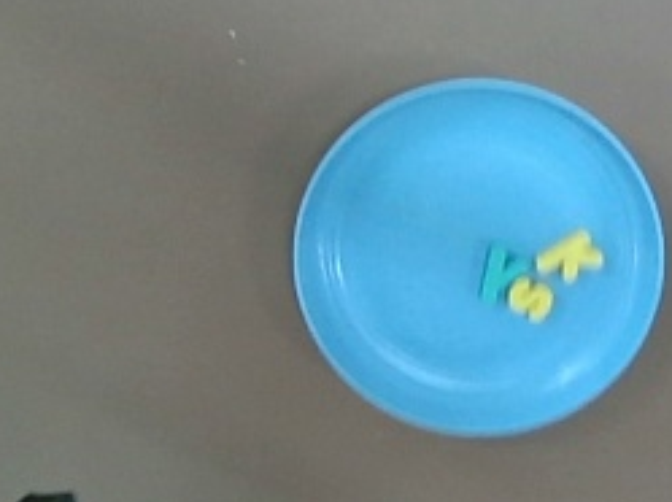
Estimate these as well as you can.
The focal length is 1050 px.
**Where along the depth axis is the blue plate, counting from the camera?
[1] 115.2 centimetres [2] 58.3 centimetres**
2

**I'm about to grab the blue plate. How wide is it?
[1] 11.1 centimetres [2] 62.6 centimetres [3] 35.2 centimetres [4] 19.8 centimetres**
4

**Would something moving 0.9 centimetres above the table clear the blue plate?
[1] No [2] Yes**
1

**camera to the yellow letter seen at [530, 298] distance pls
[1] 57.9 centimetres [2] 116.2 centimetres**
1

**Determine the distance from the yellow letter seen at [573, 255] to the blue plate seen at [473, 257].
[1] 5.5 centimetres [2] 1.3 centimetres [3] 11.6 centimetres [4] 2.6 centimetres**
1

